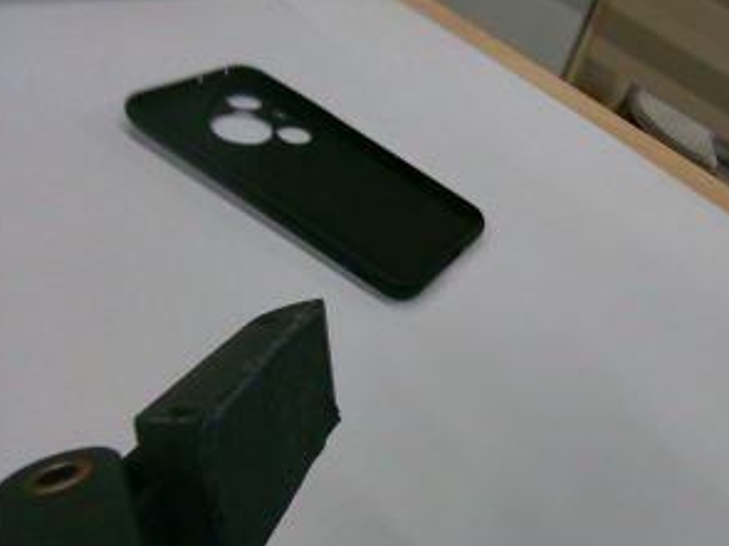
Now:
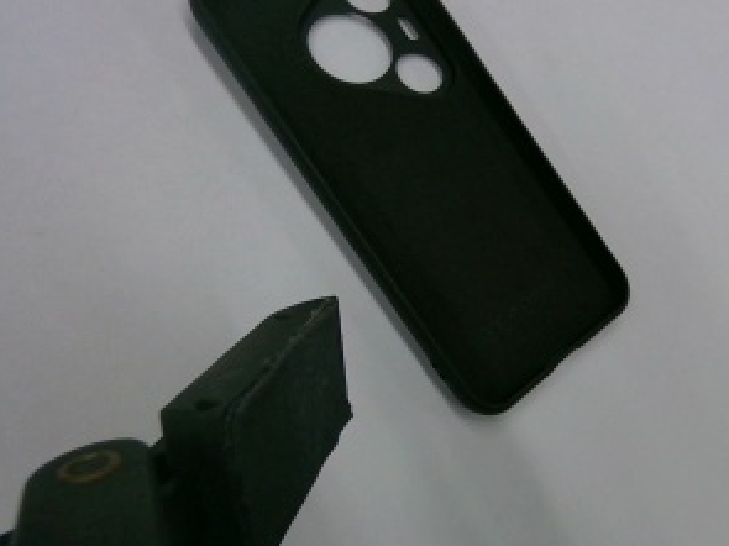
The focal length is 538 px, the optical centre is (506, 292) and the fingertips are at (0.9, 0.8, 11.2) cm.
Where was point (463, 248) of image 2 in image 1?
[357, 214]
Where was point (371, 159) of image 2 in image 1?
[276, 179]
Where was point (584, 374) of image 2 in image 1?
[468, 277]
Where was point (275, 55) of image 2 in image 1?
[192, 134]
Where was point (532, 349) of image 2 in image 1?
[426, 260]
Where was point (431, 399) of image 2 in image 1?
[365, 298]
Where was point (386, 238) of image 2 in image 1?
[301, 217]
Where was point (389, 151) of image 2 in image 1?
[287, 174]
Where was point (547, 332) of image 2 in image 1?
[433, 250]
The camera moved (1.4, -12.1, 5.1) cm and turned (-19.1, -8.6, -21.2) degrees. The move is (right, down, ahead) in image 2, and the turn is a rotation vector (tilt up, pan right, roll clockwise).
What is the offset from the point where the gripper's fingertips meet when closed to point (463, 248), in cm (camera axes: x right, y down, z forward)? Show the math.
Same point in image 1: (357, 214)
Lens distortion: small
Corrected for the turn = (357, 214) rotated by (19.1, 8.6, 21.2) degrees = (504, -18)
Shift in y = -18 - 248 = -266 px
Pixels from centre = -18 - 292 = -310 px
Depth = (focal length * move down - pixels from centre * move ahead) / shift = (538 * (-12.1) - (-310) * 5.1) / (-266) = (-6509.8 - (-1581)) / (-266) = -4928.8 / (-266) = 18.5 cm
Right of the camera = (x - centre x) * depth / focal length = (463 - 506) * 18.5 / 538 = -1.5 cm
Down from the camera = (y - centre y) * depth / focal length = (248 - 292) * 18.5 / 538 = -1.5 cm
Offset = (right, down, depth) - fingertips = (-1.5, -1.5, 18.5) - (0.9, 0.8, 11.2) = (-2.4, -2.3, 7.3) cm
Is that point where the fingertips would close? no
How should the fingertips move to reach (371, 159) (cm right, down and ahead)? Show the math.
Same point in image 1: (276, 179)
Lens distortion: small
Corrected for the turn = (276, 179) rotated by (19.1, 8.6, 21.2) degrees = (433, -90)
Shift in y = -90 - 159 = -249 px
Pixels from centre = -90 - 292 = -382 px
Depth = (focal length * move down - pixels from centre * move ahead) / shift = (538 * (-12.1) - (-382) * 5.1) / (-249) = (-6509.8 - (-1948.2)) / (-249) = -4561.6 / (-249) = 18.3 cm
Right of the camera = (x - centre x) * depth / focal length = (371 - 506) * 18.3 / 538 = -4.6 cm
Down from the camera = (y - centre y) * depth / focal length = (159 - 292) * 18.3 / 538 = -4.5 cm
Offset = (right, down, depth) - fingertips = (-4.6, -4.5, 18.3) - (0.9, 0.8, 11.2) = (-5.5, -5.3, 7.1) cm
Is that point where the fingertips would close? no
